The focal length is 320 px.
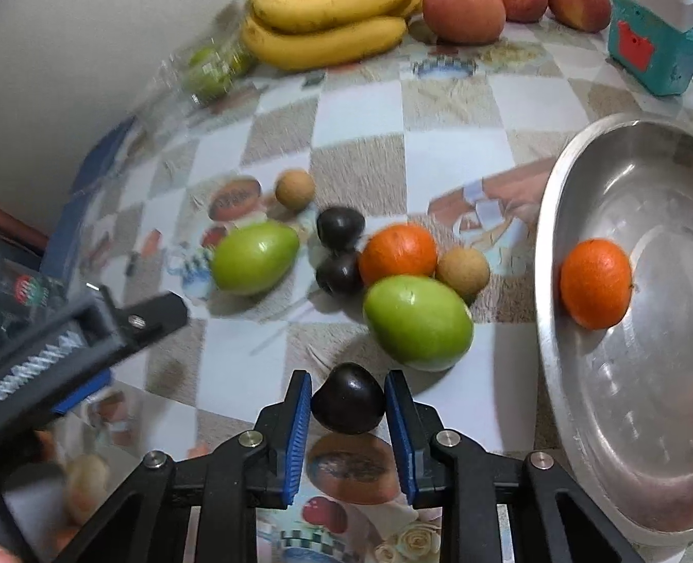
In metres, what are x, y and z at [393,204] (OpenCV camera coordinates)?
(0.027, -0.045, 0.178)

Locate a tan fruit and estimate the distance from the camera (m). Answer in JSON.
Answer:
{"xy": [463, 270], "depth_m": 0.131}

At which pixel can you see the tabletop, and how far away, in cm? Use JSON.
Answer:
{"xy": [361, 109], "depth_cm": 20.8}

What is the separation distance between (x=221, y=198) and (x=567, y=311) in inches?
9.61

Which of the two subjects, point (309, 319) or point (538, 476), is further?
point (309, 319)

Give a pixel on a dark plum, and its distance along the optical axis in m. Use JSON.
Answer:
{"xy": [349, 398], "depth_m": 0.108}

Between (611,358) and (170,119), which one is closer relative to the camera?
(611,358)

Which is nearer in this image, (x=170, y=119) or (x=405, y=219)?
(x=405, y=219)

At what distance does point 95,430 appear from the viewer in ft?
0.718

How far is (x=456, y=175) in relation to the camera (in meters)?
0.168

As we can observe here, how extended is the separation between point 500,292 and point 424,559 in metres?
0.142

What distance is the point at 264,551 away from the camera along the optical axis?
133mm

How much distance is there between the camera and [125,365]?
222 mm

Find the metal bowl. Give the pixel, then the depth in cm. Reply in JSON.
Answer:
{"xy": [552, 233], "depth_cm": 11.1}

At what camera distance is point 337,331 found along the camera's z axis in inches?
6.52

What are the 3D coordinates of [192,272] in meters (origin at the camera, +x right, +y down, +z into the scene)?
(-0.117, -0.008, 0.221)

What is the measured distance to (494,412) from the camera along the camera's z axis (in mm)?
126

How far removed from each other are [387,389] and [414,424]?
27 mm

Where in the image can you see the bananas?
(331,22)

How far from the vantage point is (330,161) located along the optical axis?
20.3 cm

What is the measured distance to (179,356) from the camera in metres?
0.200

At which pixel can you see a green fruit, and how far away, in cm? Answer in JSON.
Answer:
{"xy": [418, 323], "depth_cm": 10.7}

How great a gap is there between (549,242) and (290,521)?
19.0 centimetres
